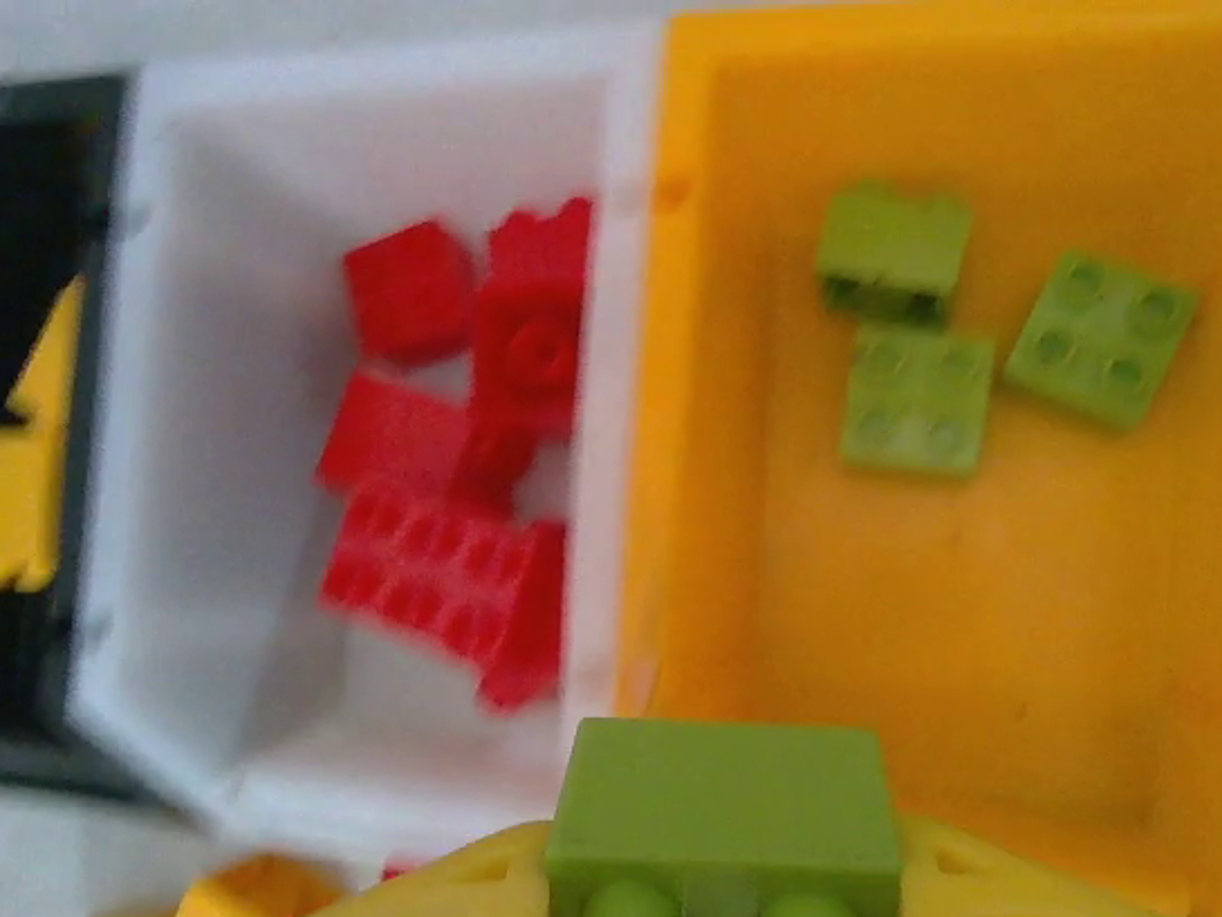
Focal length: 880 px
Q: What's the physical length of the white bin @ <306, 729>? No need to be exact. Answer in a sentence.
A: My estimate is 185 millimeters.
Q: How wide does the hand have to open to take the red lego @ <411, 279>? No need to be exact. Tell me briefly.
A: The red lego @ <411, 279>: about 34 millimeters.
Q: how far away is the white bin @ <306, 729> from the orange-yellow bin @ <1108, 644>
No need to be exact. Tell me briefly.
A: Approximately 211 millimeters.
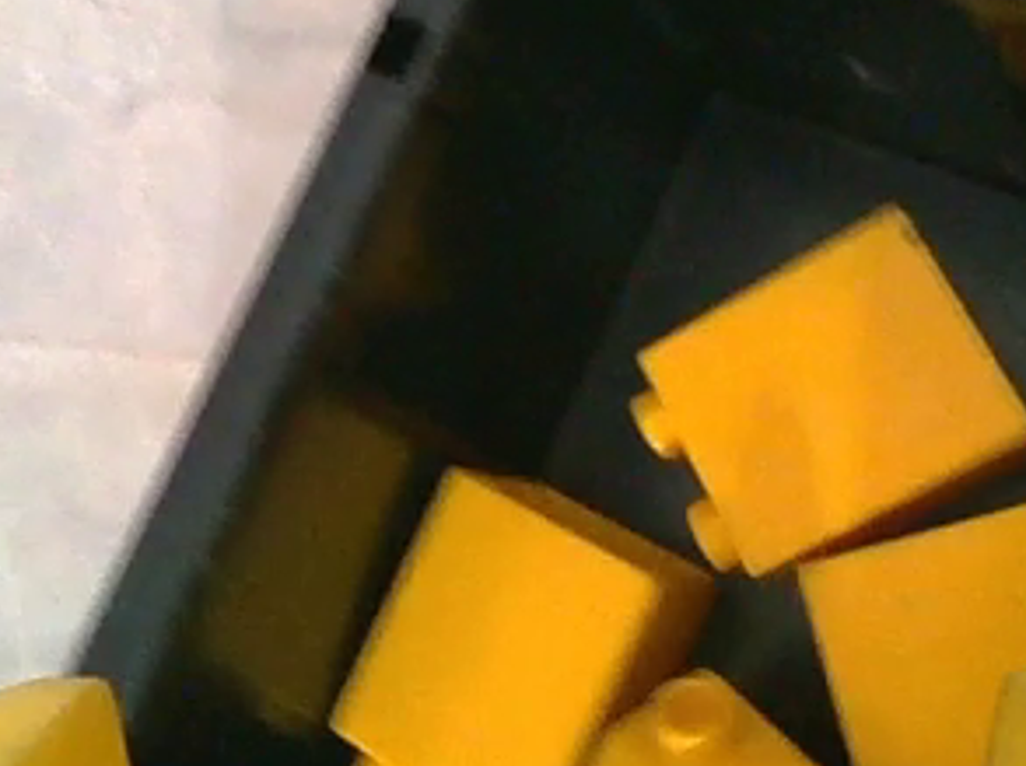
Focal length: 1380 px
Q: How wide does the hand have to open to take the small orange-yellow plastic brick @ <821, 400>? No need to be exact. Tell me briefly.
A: The small orange-yellow plastic brick @ <821, 400>: about 37 millimeters.
